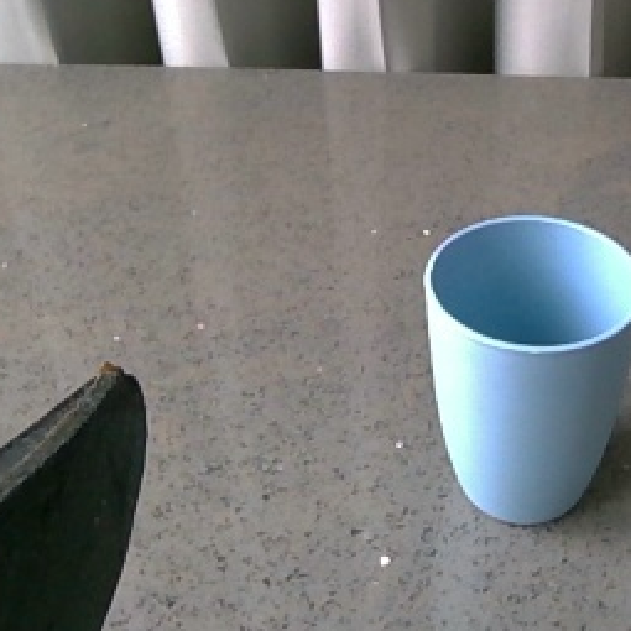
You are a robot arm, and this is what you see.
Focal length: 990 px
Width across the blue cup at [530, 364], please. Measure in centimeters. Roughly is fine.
7 cm
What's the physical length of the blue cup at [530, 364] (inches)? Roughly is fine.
5 in
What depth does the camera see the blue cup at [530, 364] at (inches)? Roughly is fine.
13 in
